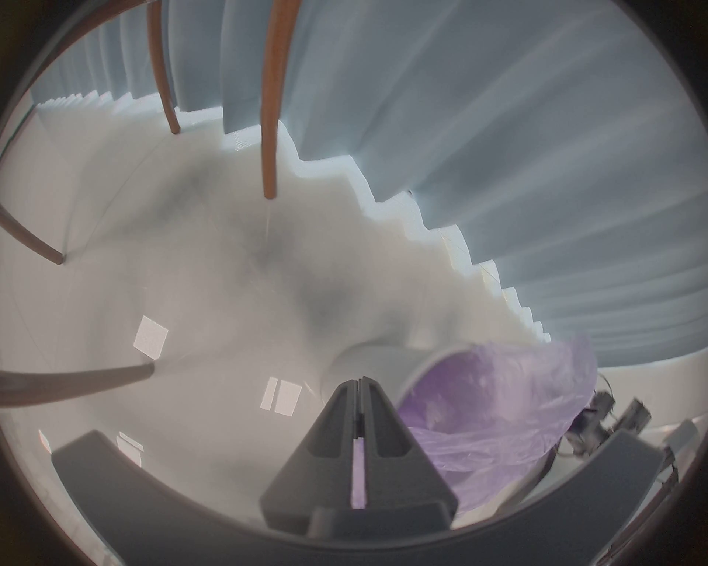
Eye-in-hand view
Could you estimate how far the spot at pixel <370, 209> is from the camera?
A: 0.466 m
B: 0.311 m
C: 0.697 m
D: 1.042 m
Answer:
A
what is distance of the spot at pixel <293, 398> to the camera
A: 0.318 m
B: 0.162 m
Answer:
A
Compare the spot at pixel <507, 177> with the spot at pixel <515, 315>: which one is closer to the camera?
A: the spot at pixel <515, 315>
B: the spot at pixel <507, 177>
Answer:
B
